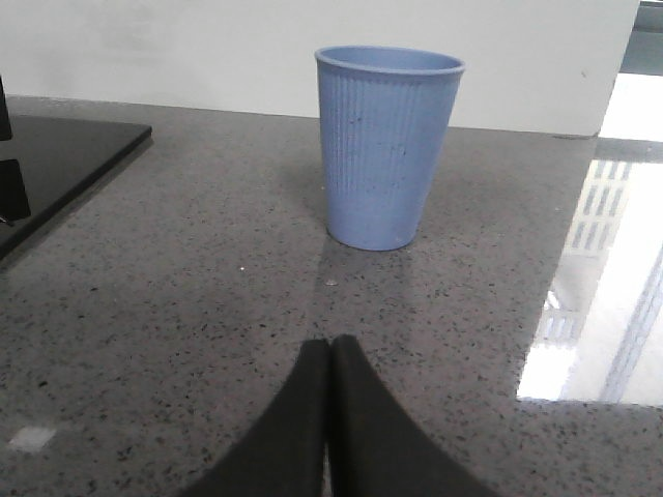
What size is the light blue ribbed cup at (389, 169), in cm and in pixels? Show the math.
Actual size ≈ 12.1 cm
Edges: (389, 48), (389, 249)
Apparent size = 249 - 48 = 201 px
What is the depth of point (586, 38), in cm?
52.0
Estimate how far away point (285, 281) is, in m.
0.27
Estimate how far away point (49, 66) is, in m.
0.55
